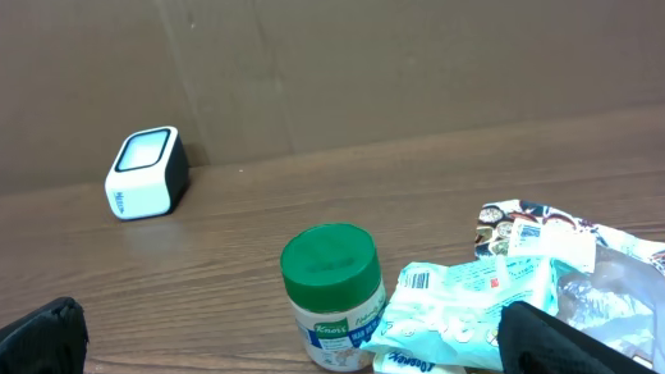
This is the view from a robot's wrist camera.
Q: distance left right from fingers to the green-lidded jar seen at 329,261?
A: 17mm to the right
Q: Which direction, left or right, aligns the end effector with the green packet seen at 438,325?
A: Right
Q: Along the gripper frame's vertical axis, how far is the green packet seen at 438,325 from where the gripper points?
A: 113mm down
